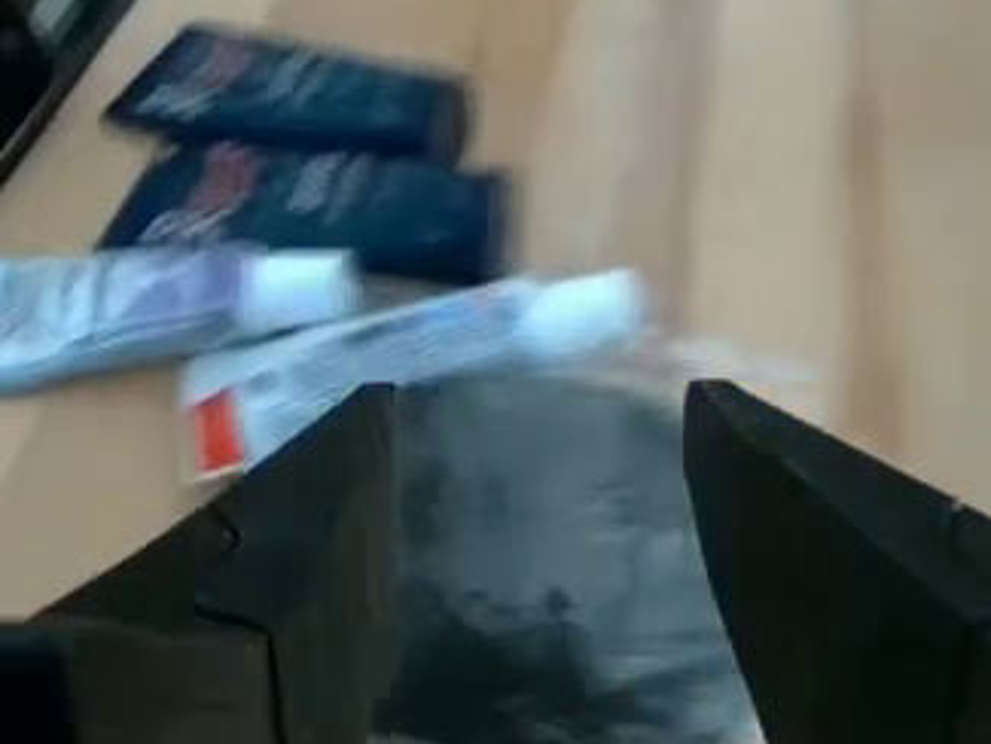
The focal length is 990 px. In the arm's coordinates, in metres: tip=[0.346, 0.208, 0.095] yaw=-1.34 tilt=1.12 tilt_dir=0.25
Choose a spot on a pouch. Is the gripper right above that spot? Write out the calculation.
Pouch: pixel (513, 507)
Where the gripper would land: (521, 715)
Gap right in the image ≈ 0.000 m
Gap up in the image ≈ 0.041 m
Image right, in the arm's axes = (cos(yaw), sin(yaw)) = (cos(-1.34), sin(-1.34)) = (0.229, -0.973)
Image up, in the arm's axes = (-sin(yaw), cos(yaw)) = (0.973, 0.229)
Move = gap right × image right + gap up × image up = 0.000 × (0.229, -0.973) + 0.041 × (0.973, 0.229) = (0.040, 0.009) m
Goal = tip + move = (0.346, 0.208) + (0.040, 0.009) = (0.386, 0.217) m
Length of the move = √(0.040² + 0.009²) = 0.041 m
Lined up (within 0.02 m)? 0.041 ≥ 0.02, so no
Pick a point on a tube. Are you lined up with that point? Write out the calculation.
Tube: pixel (413, 346)
Where the gripper would land: (521, 715)
Gap right in the image ≈ -0.020 m
Gap up in the image ≈ 0.071 m
Image right, in the arm's axes = (cos(yaw), sin(yaw)) = (cos(-1.34), sin(-1.34)) = (0.229, -0.973)
Image up, in the arm's axes = (-sin(yaw), cos(yaw)) = (0.973, 0.229)
Move = gap right × image right + gap up × image up = -0.020 × (0.229, -0.973) + 0.071 × (0.973, 0.229) = (0.065, 0.036) m
Goal = tip + move = (0.346, 0.208) + (0.065, 0.036) = (0.411, 0.244) m
Length of the move = √(0.065² + 0.036²) = 0.074 m
Lined up (within 0.02 m)? 0.074 ≥ 0.02, so no
